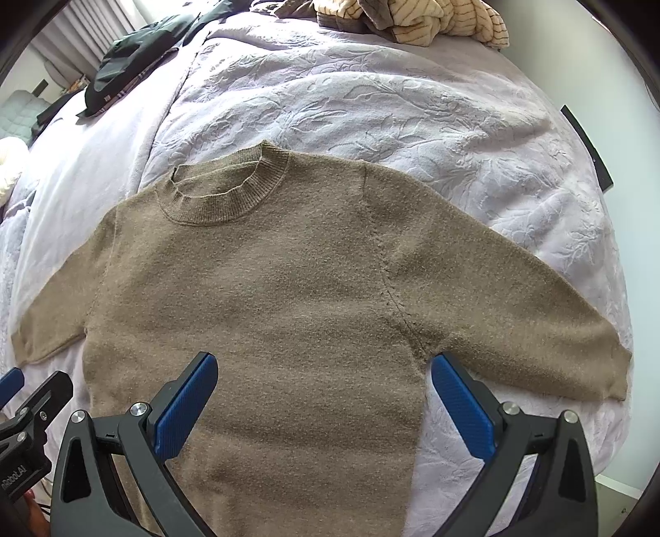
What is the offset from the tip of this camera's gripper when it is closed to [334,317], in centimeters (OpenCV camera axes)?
(0.6, -0.6, 8.1)

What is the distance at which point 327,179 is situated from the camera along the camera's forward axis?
0.758 ft

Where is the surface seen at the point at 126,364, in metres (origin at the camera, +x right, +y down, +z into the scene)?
(-0.224, 0.094, 0.210)

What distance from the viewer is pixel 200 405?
9.0cm

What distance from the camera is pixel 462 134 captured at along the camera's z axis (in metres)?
0.224

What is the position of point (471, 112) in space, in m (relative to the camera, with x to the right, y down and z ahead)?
(0.174, -0.201, 0.220)

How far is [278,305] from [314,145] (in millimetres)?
169

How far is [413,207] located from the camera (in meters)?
0.218

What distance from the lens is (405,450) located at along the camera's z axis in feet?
0.595

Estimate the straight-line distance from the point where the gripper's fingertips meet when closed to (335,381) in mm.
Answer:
83

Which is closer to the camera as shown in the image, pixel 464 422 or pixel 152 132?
pixel 464 422

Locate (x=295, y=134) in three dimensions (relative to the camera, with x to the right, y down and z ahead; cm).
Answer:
(-3.4, -15.9, 24.5)

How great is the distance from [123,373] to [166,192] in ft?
0.719

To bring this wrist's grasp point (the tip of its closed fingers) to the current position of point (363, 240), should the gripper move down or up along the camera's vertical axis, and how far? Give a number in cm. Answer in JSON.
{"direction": "up", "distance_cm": 7.1}

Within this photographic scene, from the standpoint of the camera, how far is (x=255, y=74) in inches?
11.16

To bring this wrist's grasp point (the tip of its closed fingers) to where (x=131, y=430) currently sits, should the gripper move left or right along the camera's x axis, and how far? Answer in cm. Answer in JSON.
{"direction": "left", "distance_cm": 6.3}

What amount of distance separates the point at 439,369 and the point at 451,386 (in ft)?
0.049

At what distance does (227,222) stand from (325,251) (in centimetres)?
10.5

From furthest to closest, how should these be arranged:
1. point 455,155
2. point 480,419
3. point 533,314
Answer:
1. point 455,155
2. point 533,314
3. point 480,419

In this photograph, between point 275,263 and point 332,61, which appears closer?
point 275,263

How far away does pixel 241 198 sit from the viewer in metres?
0.237

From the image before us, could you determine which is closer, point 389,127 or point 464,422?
point 464,422

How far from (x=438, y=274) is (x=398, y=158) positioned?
4.90 inches

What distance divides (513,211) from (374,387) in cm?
22.8

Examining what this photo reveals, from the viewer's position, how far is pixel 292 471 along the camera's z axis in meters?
0.178

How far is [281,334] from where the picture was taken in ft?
0.690

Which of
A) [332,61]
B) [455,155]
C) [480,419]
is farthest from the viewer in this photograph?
[332,61]
